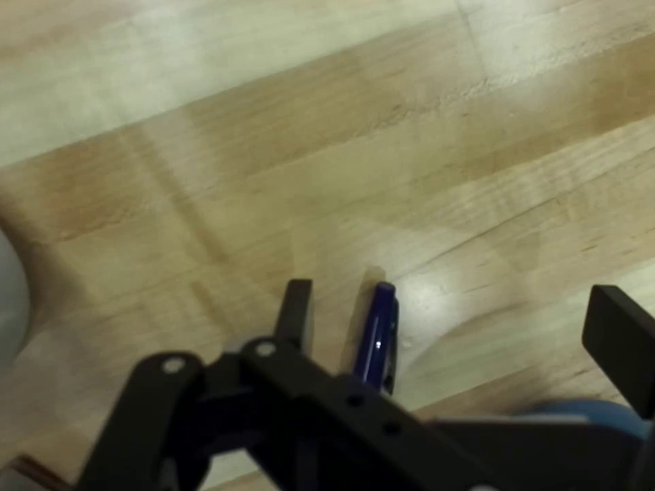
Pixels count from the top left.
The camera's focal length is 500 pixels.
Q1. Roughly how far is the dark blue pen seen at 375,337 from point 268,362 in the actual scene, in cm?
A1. ~6.8 cm

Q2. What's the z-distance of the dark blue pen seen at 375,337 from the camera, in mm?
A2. ~171 mm

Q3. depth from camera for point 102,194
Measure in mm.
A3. ~161 mm

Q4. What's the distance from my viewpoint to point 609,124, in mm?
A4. ~166 mm

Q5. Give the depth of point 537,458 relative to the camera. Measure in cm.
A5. ~8.3 cm

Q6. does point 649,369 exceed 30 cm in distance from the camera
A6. no

